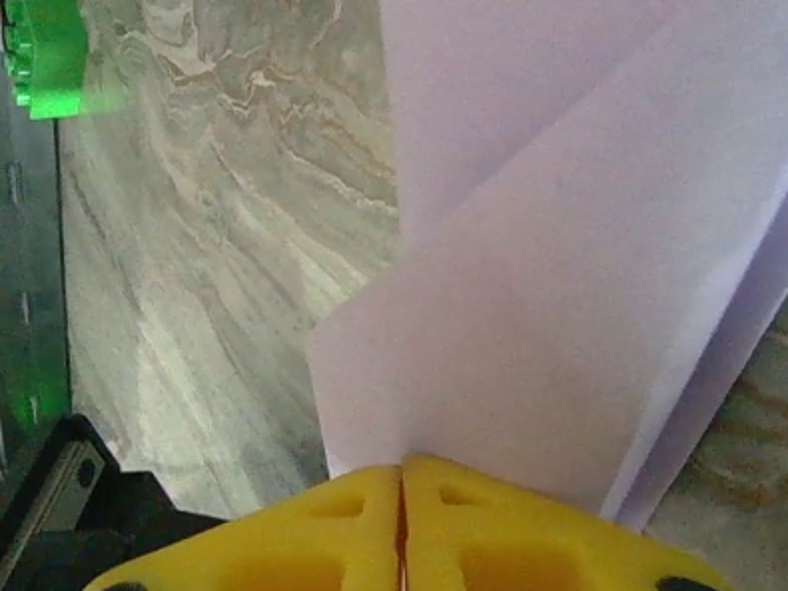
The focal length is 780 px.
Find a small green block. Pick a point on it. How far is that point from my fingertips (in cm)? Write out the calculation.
Where the fingertips would meet: pixel (402, 497), depth ≈ 9.3 cm
Small green block: pixel (46, 40), depth ≈ 29.4 cm
Ahead = object depth − fingertip depth = 29.4 − 9.3 = 20.1 cm
Right of the fingertips ≈ -13.3 cm
Down from the fingertips ≈ -9.7 cm
Straight-line distance = √(ahead² + right² + down²) = √(20.1² + (-13.3)² + (-9.7)²) = 26.0 cm
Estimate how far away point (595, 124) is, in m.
0.09
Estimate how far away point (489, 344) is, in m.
0.10
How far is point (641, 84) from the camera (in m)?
0.08
